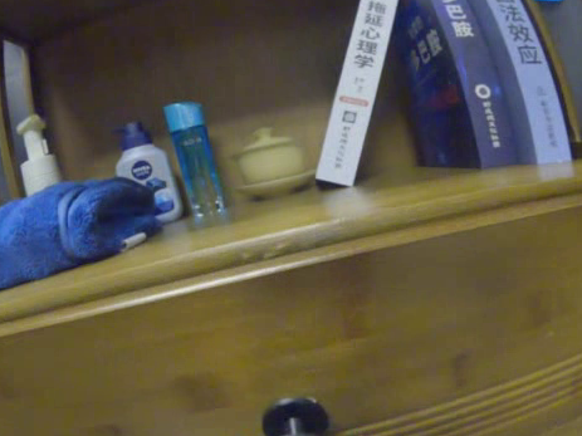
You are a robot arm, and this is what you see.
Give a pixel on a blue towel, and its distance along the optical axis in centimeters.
(32, 238), 21.5 cm

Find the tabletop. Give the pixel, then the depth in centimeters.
(370, 207), 18.8 cm

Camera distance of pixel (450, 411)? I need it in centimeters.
approx. 16.8 cm

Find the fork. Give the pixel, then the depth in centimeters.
This photo doesn't show any fork.

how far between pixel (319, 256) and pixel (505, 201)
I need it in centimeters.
approx. 9.3 cm

